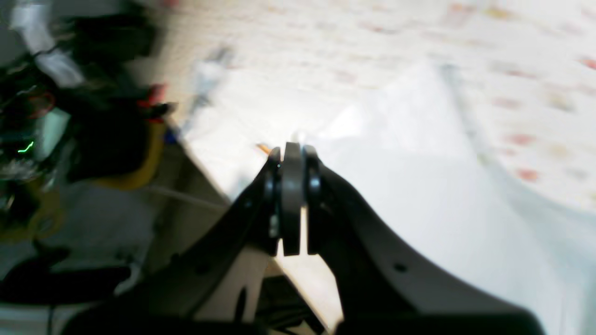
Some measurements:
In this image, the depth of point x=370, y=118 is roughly 10.2 in.
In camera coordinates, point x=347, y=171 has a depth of 10.8 in.
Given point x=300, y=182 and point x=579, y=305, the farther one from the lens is point x=579, y=305.
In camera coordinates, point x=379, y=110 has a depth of 10.0 in.
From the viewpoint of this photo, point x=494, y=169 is 7.4 in away.
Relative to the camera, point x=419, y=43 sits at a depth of 9.3 in.
